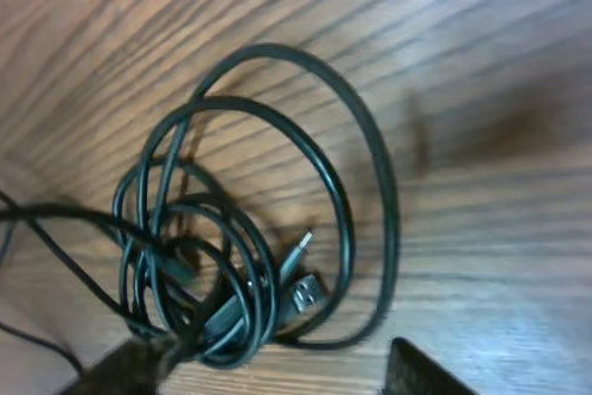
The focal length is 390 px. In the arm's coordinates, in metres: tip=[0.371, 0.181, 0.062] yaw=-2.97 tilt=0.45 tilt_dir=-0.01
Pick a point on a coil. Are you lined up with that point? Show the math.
Coil: pixel (245, 250)
Spot straight below the gripper: (353, 249)
Offset right in the image ≈ -0.044 m
Offset up in the image ≈ -0.007 m
Image right, in the arm's axes = (cos(yaw), sin(yaw)) = (cos(-2.97), sin(-2.97)) = (-0.985, -0.171)
Image up, in the arm's axes = (-sin(yaw), cos(yaw)) = (0.171, -0.985)
Move = offset right × image right + offset up × image up = -0.044 × (-0.985, -0.171) + (-0.007) × (0.171, -0.985) = (0.042, 0.014) m
New position = tip + move = (0.371, 0.181) + (0.042, 0.014) = (0.413, 0.195) m
Length of the move = √(0.042² + 0.014²) = 0.044 m
Lined up (within 0.02 m)? 0.044 ≥ 0.02, so no
